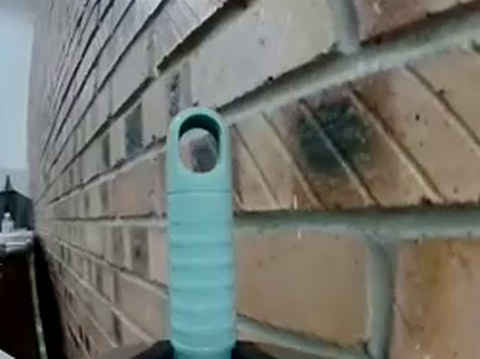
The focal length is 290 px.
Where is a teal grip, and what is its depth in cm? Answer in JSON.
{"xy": [197, 197], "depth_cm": 10.4}
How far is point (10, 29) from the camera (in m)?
3.884
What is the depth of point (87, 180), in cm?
46.4
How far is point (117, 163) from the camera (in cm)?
32.8
